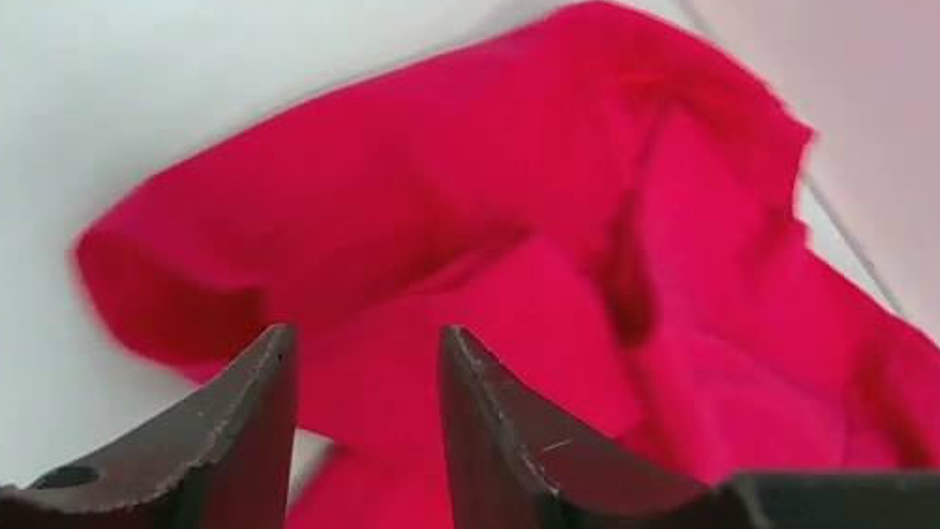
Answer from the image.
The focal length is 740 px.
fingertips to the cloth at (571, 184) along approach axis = 11.0 cm
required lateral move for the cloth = Right
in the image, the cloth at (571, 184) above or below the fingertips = Above
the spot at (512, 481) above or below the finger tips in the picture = Below
